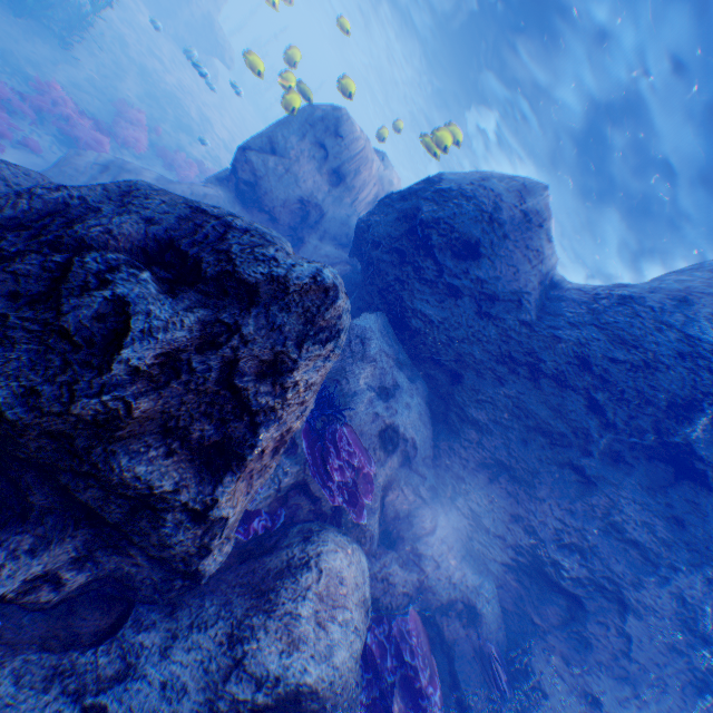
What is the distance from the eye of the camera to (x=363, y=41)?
33812mm

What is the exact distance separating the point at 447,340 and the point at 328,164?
630cm

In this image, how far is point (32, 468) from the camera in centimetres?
247

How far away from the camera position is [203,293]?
2.46m

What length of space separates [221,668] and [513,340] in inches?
227

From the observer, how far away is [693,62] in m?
7.38

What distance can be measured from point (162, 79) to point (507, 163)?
18343 mm

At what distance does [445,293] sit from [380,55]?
34.7m

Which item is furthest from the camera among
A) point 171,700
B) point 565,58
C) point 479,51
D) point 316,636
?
point 479,51

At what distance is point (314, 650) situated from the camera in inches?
132

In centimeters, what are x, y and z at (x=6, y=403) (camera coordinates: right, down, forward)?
(-184, 25, 188)

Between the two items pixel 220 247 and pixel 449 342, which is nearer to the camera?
pixel 220 247

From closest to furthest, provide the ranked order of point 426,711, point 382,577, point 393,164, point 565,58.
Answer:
point 426,711 < point 382,577 < point 565,58 < point 393,164

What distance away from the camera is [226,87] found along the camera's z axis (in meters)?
32.3

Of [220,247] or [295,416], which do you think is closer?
[220,247]

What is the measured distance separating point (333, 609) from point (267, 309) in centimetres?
326

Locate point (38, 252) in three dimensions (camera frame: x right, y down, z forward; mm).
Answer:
(-1969, -645, 2207)

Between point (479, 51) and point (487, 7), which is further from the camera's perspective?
point (479, 51)

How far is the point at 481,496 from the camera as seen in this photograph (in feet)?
21.0

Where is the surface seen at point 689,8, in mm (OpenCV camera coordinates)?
(6446, -6748, 6910)

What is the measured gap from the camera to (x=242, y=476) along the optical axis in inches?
117

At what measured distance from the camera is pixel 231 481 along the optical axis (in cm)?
272

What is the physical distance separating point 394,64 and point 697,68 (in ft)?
89.3
